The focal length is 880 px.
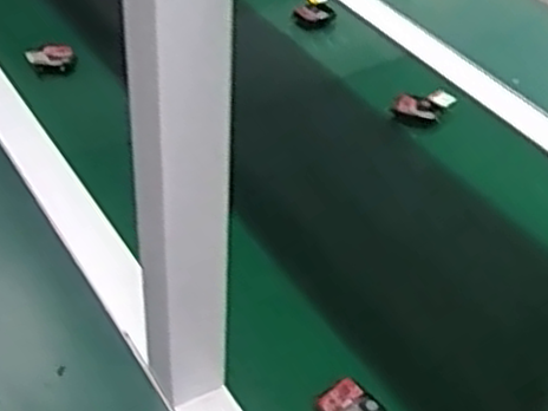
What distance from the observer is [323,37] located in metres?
0.995

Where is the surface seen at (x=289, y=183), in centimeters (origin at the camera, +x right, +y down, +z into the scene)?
(1.7, -2.3, 93.9)

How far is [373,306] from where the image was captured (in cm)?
100.1

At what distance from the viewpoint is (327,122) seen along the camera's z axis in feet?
2.904

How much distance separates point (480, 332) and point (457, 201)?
16.0cm

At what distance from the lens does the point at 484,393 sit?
0.996 m

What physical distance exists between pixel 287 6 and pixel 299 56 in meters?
0.110

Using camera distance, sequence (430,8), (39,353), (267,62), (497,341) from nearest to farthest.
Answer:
1. (39,353)
2. (267,62)
3. (497,341)
4. (430,8)

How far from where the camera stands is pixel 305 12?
39.05 inches

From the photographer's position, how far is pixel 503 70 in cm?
119.6

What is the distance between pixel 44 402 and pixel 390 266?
0.487m

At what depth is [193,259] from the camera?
51.8 centimetres

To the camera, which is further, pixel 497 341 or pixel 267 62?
pixel 497 341

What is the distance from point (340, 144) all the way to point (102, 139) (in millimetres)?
251

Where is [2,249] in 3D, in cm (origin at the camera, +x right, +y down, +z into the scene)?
(-21.9, 3.6, 71.5)

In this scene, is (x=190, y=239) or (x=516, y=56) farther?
(x=516, y=56)

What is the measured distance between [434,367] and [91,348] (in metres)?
0.506

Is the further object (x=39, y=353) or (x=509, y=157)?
(x=509, y=157)

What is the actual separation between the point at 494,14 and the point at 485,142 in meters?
0.314

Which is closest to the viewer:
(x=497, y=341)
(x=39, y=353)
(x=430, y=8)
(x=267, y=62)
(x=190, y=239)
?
(x=190, y=239)

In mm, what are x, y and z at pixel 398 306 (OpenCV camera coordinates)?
(141, 114, 996)

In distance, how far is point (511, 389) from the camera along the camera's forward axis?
985 millimetres

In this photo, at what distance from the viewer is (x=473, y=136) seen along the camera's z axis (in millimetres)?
885
